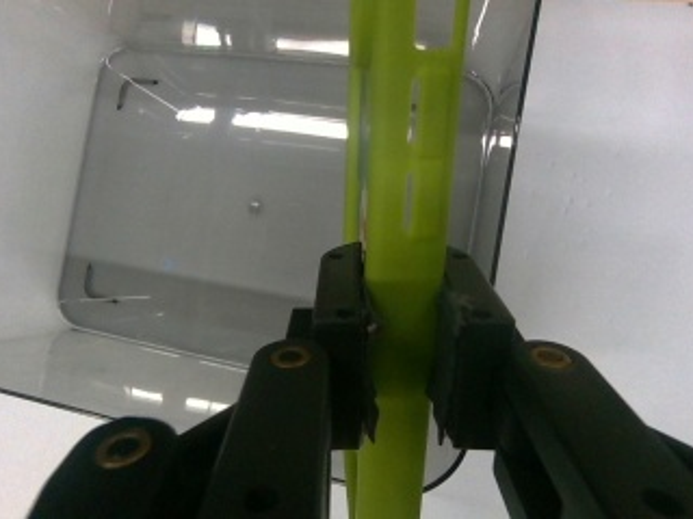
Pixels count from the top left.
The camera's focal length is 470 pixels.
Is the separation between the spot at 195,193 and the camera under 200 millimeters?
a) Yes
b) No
b) No
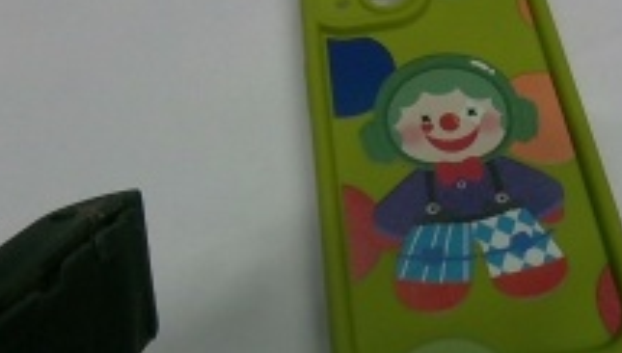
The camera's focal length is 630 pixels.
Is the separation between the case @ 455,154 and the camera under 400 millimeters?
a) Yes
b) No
a) Yes
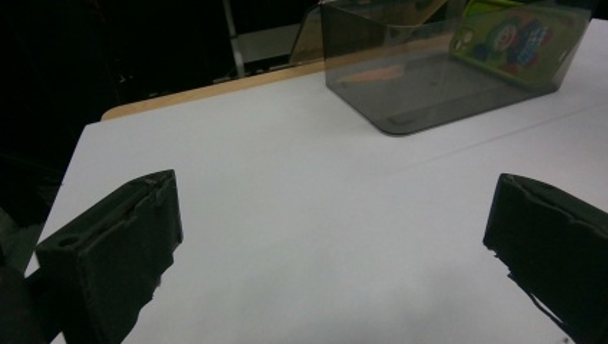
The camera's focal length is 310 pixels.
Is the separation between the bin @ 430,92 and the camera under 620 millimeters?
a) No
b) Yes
b) Yes
